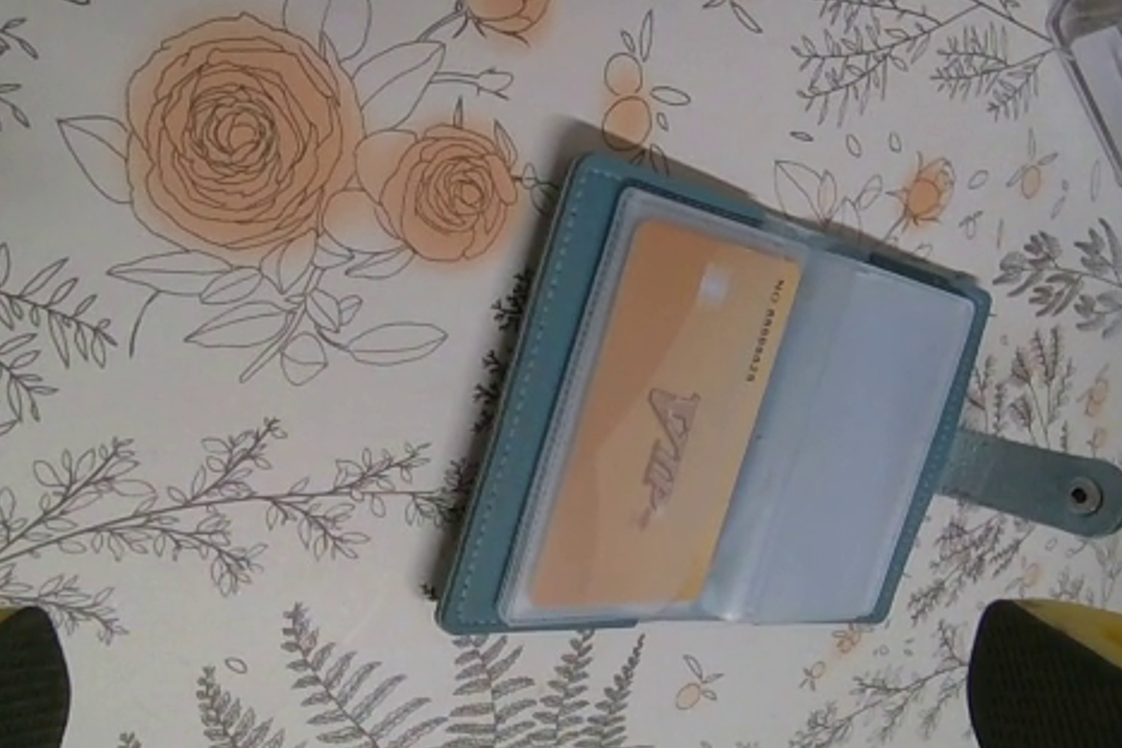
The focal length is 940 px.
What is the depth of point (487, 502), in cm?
19.1
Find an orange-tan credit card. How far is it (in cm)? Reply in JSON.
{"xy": [662, 425], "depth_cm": 20.7}
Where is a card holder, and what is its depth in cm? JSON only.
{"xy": [538, 379], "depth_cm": 18.9}
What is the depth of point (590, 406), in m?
0.20
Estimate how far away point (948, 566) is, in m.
0.30
